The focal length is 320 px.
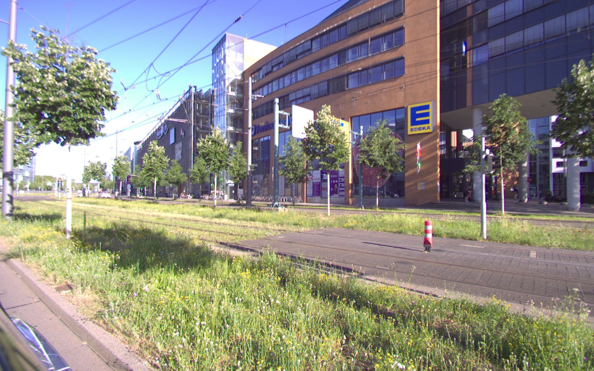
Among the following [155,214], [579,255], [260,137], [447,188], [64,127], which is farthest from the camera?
[260,137]

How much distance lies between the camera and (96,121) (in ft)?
27.1

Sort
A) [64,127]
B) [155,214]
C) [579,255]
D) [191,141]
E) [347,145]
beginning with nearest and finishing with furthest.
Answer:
[64,127] < [579,255] < [347,145] < [155,214] < [191,141]

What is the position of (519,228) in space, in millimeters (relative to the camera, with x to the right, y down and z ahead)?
(8579, 1593, 12465)

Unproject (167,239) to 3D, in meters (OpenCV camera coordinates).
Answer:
(-4.10, 1.67, 9.96)

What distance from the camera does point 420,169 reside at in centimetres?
3263

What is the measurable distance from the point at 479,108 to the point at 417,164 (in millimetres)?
8087

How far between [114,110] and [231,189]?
178 feet

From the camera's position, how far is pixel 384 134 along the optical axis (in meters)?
28.6

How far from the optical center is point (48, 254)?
6.32 m

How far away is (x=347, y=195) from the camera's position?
38582 millimetres

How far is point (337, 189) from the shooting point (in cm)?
4002

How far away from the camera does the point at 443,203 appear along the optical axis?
1218 inches

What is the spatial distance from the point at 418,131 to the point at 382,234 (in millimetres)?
23367

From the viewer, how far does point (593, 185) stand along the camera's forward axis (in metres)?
77.5

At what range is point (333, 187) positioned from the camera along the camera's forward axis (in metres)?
40.6

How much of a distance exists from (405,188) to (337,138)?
19.3 m

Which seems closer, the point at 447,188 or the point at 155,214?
the point at 155,214

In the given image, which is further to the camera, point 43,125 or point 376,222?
point 376,222

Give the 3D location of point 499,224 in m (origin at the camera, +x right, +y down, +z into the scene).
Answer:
(7.37, 1.39, 11.74)

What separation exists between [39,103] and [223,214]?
14.6 m

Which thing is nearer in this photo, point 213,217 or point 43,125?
point 43,125

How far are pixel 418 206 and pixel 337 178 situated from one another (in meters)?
11.2
